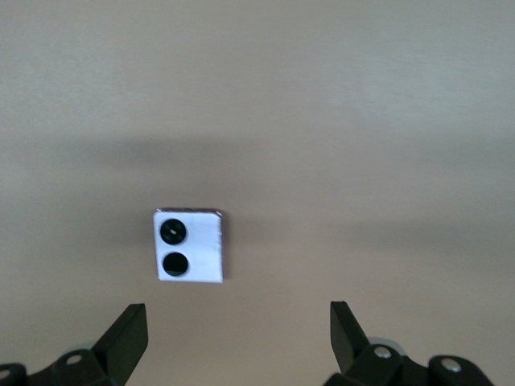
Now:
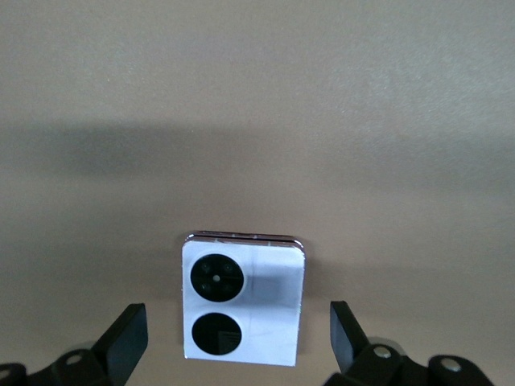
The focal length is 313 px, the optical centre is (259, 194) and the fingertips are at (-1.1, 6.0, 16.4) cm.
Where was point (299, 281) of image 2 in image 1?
[217, 232]
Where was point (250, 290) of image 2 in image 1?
[191, 238]
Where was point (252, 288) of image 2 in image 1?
[192, 237]
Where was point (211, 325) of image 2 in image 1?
[172, 259]
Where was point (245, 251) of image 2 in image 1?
[187, 217]
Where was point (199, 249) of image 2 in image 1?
[162, 216]
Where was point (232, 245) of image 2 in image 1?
[181, 214]
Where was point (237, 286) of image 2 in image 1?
[184, 236]
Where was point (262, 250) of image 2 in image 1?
[196, 216]
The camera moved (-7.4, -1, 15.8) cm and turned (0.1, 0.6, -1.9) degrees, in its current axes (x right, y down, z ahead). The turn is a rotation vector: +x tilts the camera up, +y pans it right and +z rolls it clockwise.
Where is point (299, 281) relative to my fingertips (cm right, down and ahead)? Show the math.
Match in image 1: (217, 232)
Lens distortion: small
With the camera's turn undone = (217, 232) rotated by (-0.1, -0.6, 1.9) degrees = (212, 231)
Shift in x = 212 - 299 = -87 px
Pixels from centre = 212 - 259 = -47 px
Depth = (focal length * move right - pixels from centre * move ahead) / shift = (313 * (-7.4) - (-47) * 15.8) / (-87) = (-2316.2 - (-742.6)) / (-87) = -1573.6 / (-87) = 18.1 cm
Right of the camera = (x - centre x) * depth / focal length = (299 - 259) * 18.1 / 313 = 2.3 cm
Down from the camera = (y - centre y) * depth / focal length = (281 - 194) * 18.1 / 313 = 5.0 cm
From the fingertips = (right, down, depth) - fingertips = (2.3, 5.0, 18.1) - (-1.1, 6.0, 16.4) = (3.4, -1.0, 1.7) cm
Between the fingers? no
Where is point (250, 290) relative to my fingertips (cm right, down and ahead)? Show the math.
Match in image 1: (191, 238)
Lens distortion: small
With the camera's turn undone = (191, 238) rotated by (-0.1, -0.6, 1.9) degrees = (186, 236)
Shift in x = 186 - 250 = -64 px
Pixels from centre = 186 - 259 = -73 px
Depth = (focal length * move right - pixels from centre * move ahead) / shift = (313 * (-7.4) - (-73) * 15.8) / (-64) = (-2316.2 - (-1153.4)) / (-64) = -1162.8 / (-64) = 18.2 cm
Right of the camera = (x - centre x) * depth / focal length = (250 - 259) * 18.2 / 313 = -0.5 cm
Down from the camera = (y - centre y) * depth / focal length = (290 - 194) * 18.2 / 313 = 5.6 cm
From the fingertips = (right, down, depth) - fingertips = (-0.5, 5.6, 18.2) - (-1.1, 6.0, 16.4) = (0.6, -0.4, 1.8) cm
Between the fingers? no
